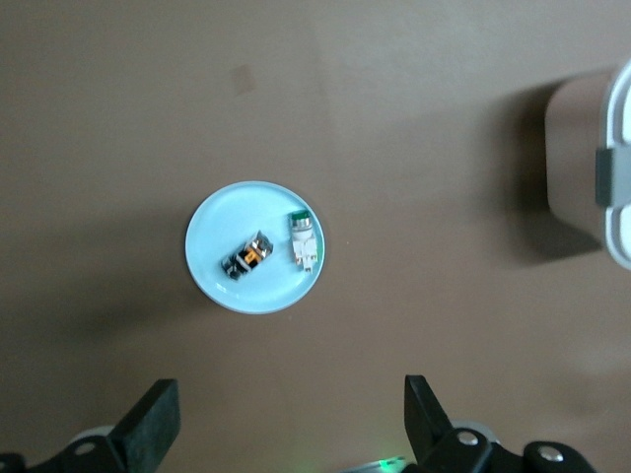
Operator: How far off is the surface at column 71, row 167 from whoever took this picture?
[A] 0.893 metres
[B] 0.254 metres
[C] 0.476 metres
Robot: C
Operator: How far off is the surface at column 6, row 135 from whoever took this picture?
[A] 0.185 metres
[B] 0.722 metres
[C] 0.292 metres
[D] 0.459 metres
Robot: D
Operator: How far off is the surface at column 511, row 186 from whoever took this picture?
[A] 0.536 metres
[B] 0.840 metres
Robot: A
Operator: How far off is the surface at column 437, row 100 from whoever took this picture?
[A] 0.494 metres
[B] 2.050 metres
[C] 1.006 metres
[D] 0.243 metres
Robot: A
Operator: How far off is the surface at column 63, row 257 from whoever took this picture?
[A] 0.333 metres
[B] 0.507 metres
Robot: B
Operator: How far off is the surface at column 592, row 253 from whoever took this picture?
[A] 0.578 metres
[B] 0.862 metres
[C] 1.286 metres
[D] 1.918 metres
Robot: A
